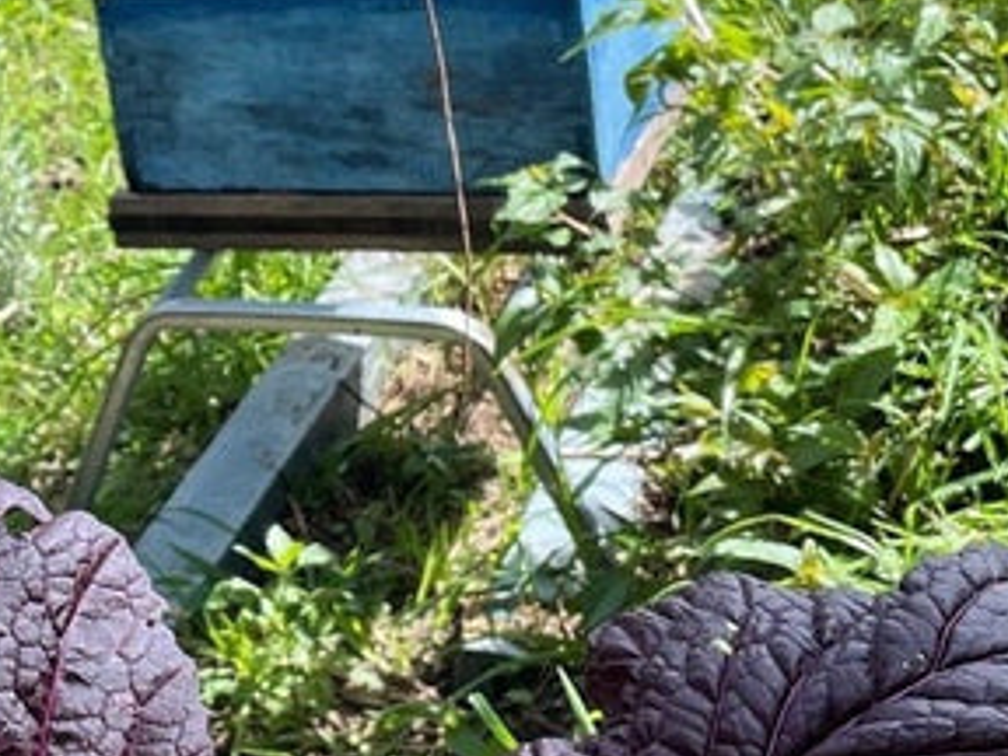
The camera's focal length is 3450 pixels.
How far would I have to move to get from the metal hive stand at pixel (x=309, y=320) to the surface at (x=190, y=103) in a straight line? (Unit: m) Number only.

0.23

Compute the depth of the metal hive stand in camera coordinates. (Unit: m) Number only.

2.90

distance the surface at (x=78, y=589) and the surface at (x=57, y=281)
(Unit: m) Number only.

1.78

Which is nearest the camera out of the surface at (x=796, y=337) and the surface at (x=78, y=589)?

surface at (x=78, y=589)

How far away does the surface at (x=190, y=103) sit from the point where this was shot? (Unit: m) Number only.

2.96

